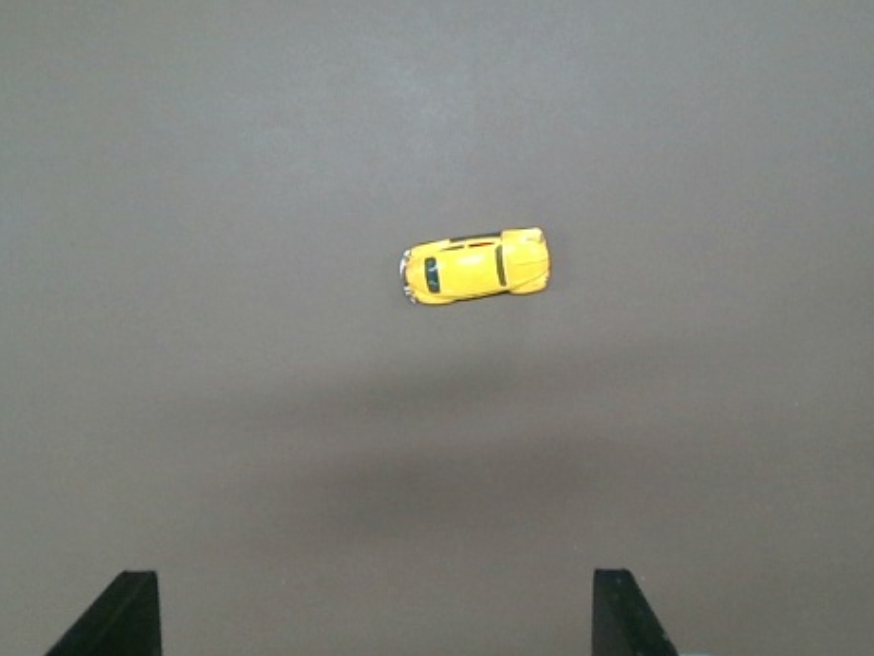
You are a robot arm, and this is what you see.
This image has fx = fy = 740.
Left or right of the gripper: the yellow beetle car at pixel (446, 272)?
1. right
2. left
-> 1.
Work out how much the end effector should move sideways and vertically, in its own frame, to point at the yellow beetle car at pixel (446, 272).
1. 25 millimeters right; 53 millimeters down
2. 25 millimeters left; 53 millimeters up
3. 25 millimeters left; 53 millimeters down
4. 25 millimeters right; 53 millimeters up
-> 4.
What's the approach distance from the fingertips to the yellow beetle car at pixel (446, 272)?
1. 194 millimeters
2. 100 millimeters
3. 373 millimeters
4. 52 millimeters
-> 3.
